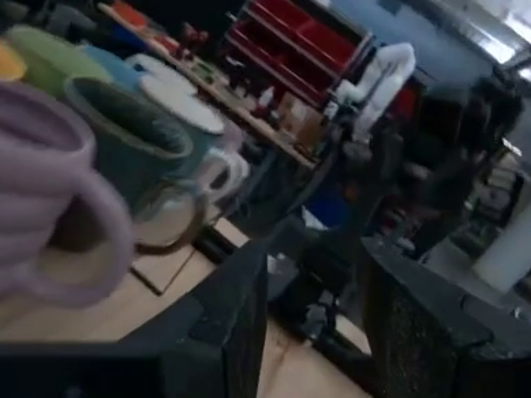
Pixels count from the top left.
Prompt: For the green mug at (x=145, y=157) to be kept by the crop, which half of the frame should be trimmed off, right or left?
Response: right

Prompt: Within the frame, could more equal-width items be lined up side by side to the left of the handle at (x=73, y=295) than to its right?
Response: no

